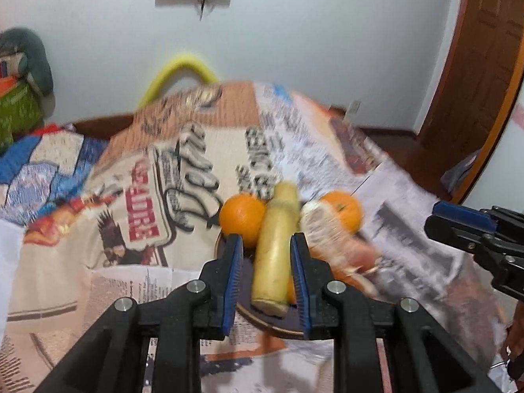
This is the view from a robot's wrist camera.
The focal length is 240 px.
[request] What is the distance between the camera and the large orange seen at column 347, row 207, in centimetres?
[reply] Around 28.2cm.
